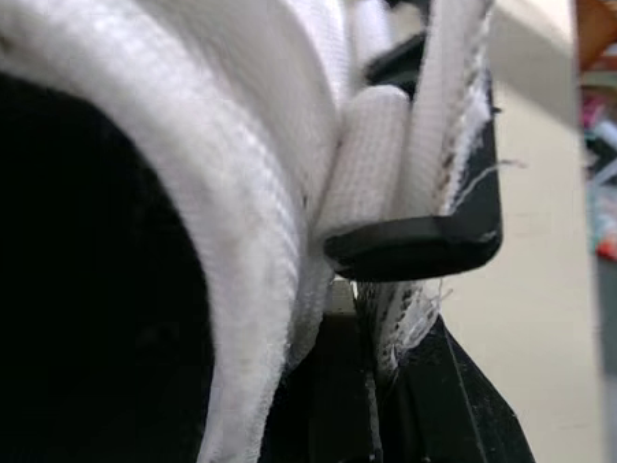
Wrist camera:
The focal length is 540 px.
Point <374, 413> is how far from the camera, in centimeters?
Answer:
~6.0 cm
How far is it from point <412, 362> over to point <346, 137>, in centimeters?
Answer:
~2.8 cm
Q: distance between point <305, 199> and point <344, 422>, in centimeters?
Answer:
~2.4 cm
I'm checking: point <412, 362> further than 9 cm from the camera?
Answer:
no
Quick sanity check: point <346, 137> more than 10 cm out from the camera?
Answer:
no
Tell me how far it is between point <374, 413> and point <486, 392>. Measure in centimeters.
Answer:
~1.5 cm
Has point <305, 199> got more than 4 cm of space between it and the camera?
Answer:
yes
